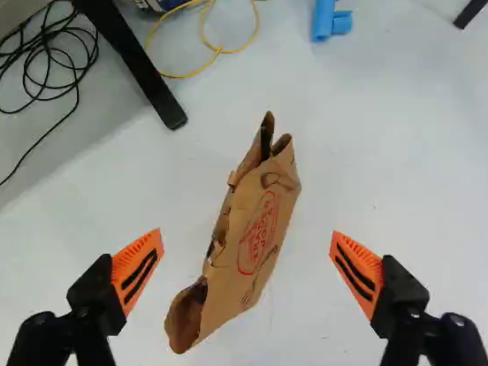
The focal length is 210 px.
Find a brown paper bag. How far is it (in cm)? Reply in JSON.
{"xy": [248, 235], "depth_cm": 39.2}
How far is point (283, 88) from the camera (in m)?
0.658
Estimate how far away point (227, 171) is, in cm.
64.1
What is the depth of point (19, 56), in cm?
67.9
